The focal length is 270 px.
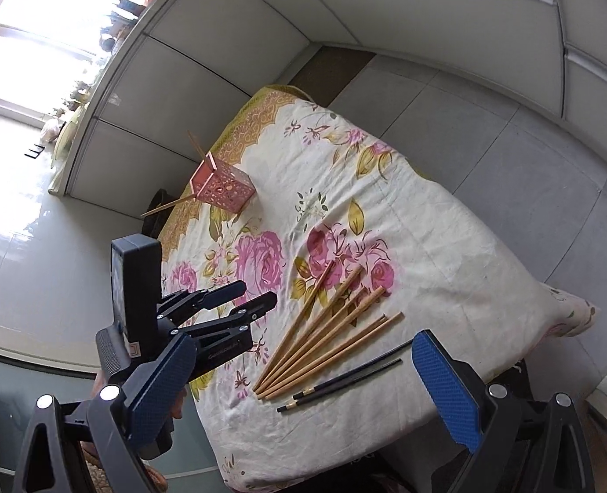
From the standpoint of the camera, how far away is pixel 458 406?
0.067 m

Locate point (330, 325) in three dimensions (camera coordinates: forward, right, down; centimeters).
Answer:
(33.3, 3.4, 10.1)

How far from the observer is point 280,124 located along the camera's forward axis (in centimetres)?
53.4

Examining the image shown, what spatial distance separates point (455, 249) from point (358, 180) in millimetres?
167

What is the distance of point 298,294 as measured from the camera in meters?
0.384

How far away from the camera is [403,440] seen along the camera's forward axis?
0.484 m

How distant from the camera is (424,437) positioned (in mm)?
458

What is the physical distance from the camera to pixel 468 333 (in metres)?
0.220

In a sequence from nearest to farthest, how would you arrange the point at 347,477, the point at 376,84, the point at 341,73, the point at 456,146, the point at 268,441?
the point at 268,441 → the point at 347,477 → the point at 456,146 → the point at 376,84 → the point at 341,73

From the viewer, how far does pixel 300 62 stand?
1.109 meters

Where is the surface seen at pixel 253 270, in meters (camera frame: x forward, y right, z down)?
(0.465, -0.087, 0.042)

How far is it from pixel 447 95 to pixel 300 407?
85.3cm

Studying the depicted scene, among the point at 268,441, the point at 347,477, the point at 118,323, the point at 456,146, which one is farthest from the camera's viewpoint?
the point at 456,146

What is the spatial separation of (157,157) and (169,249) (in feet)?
2.027

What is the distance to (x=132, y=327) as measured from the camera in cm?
15.5

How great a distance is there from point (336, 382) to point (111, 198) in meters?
1.305

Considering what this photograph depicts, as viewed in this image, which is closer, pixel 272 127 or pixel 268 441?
pixel 268 441

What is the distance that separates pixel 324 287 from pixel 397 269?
0.105 metres

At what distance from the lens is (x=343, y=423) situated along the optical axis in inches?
10.90

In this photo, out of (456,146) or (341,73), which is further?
(341,73)

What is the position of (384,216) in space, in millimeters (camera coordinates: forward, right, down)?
(322, 99, -38)

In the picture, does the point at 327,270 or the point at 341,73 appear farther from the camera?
the point at 341,73

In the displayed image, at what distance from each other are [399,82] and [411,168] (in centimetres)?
65.7
